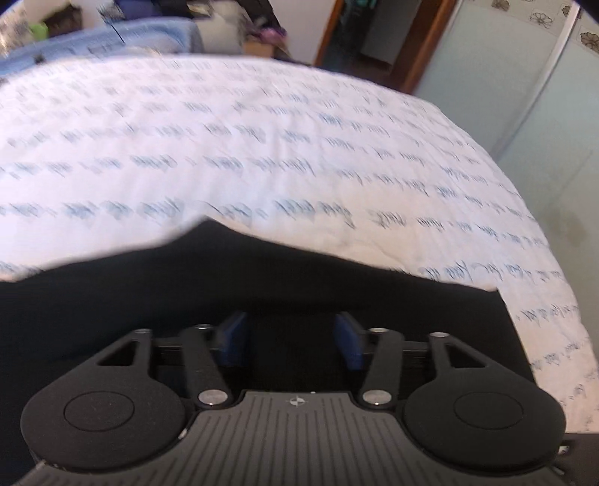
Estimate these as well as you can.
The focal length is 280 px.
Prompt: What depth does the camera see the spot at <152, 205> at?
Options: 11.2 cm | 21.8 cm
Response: 21.8 cm

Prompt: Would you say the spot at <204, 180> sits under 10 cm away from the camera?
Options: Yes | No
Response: No

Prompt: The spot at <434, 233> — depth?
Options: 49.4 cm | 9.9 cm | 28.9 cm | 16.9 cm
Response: 28.9 cm

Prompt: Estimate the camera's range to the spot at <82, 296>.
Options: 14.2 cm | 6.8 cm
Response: 14.2 cm

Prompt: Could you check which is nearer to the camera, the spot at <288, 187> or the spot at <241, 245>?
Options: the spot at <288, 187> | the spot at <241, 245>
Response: the spot at <241, 245>

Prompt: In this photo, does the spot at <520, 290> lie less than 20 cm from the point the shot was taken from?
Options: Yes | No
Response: No

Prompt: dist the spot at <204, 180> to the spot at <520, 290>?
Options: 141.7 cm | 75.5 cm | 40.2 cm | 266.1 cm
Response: 40.2 cm

